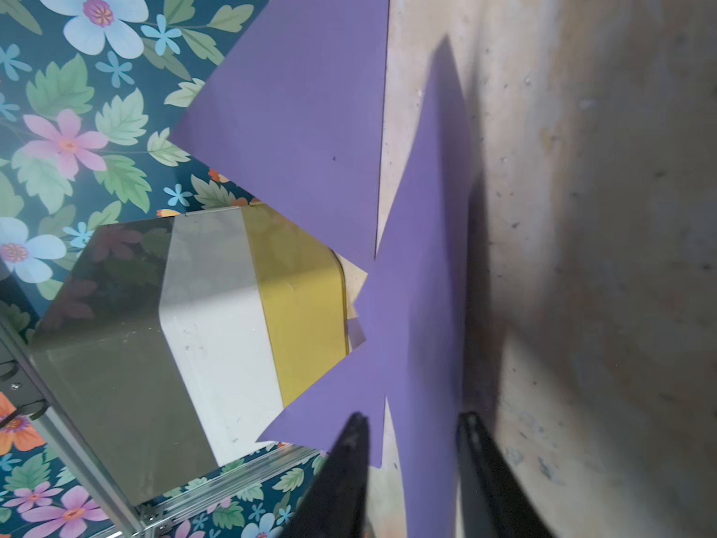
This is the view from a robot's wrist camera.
- Tell me the horizontal and vertical moves to align the end effector with the paper at [282, 122]. (Unit: inches) A rough figure will do.
- Left: 2 inches, up: 3 inches
- Moving forward 2 inches along where it's aimed, does the hand stay short of the paper at [282, 122]? Answer yes or no.
- Yes
